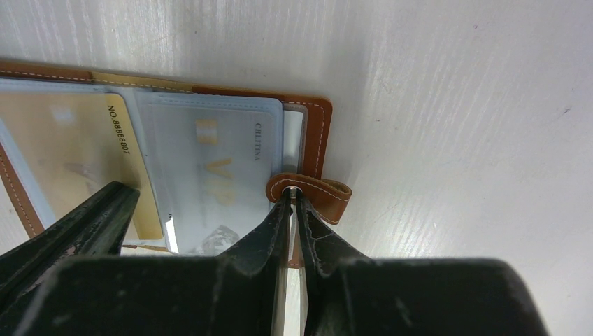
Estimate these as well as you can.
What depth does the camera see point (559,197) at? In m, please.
It's roughly 0.146 meters from the lens.

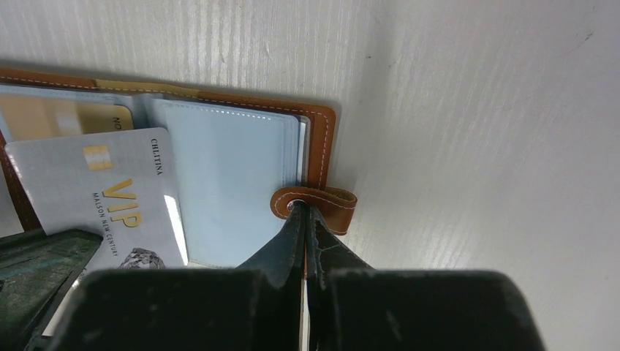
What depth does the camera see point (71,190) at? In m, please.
It's roughly 0.132 meters from the lens.

